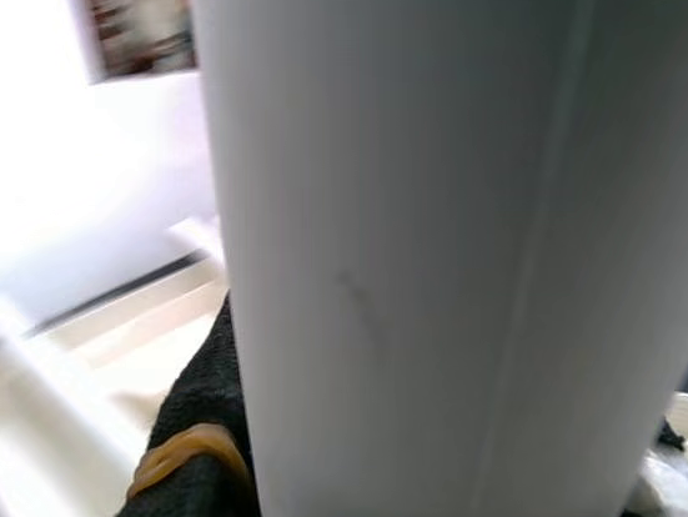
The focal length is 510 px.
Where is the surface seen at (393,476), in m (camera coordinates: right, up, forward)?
(0.006, -0.027, 0.064)

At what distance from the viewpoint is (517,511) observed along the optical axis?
0.215 ft

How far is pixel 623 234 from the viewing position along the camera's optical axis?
0.159 ft

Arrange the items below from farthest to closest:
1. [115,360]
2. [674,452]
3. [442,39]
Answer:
1. [115,360]
2. [674,452]
3. [442,39]

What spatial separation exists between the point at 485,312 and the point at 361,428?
0.02m

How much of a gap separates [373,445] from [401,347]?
0.049ft

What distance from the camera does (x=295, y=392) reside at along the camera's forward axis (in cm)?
6.3

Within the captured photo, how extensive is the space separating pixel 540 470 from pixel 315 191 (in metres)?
0.04

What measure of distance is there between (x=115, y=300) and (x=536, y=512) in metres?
0.51

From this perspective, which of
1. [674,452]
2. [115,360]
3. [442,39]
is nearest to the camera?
[442,39]

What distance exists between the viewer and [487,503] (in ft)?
0.21

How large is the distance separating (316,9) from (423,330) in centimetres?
3.3

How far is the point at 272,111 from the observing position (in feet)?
0.16

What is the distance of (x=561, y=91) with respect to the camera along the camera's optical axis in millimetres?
43

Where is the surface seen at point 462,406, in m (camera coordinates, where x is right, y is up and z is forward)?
(0.013, -0.017, 0.057)

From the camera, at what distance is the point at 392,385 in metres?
0.06

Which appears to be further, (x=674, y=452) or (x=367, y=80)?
(x=674, y=452)

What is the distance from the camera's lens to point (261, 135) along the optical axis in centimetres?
5.2

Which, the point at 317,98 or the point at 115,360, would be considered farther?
the point at 115,360

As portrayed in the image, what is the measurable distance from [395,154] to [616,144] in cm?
2.0

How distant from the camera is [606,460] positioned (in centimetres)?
6.4

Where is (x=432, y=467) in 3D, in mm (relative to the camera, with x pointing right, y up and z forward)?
(11, -25, 62)
